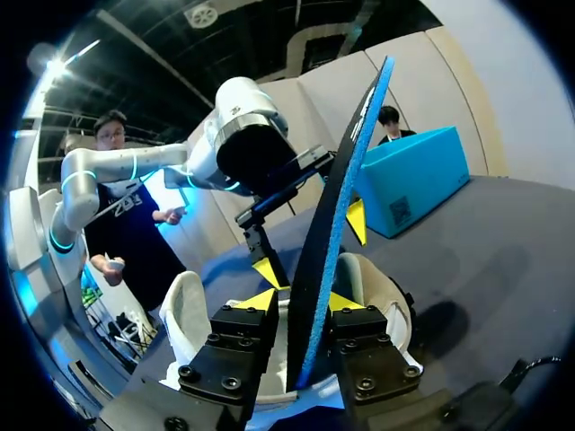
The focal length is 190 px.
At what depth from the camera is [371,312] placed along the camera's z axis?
0.257 feet

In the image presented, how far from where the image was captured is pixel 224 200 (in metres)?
1.880

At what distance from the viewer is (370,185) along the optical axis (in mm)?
304

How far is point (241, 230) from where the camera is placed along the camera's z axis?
1961 millimetres

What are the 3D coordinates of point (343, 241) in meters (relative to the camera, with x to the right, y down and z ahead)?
(0.096, 0.047, 0.410)

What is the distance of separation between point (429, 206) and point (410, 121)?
1741mm

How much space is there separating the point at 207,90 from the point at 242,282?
5.620 meters

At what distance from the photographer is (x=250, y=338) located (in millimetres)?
68

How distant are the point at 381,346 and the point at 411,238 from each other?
0.278 m

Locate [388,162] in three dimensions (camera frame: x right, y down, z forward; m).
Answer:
(0.152, -0.101, 0.289)

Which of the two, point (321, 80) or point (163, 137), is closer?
point (321, 80)

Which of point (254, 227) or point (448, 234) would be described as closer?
point (254, 227)

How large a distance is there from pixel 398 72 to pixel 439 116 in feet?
1.999

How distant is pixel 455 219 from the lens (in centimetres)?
25.4

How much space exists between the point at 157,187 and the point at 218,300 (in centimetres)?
188.3

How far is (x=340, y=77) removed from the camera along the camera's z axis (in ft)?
4.882

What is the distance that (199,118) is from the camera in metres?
4.804

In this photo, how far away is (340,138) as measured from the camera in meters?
1.728

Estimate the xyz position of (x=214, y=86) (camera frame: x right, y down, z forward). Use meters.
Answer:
(-2.365, -3.706, 3.856)

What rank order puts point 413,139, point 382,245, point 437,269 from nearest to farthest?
point 437,269
point 382,245
point 413,139

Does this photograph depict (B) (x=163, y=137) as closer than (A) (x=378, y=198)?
No

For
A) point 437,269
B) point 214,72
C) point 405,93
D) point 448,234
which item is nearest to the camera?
point 437,269

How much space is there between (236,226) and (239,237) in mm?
125
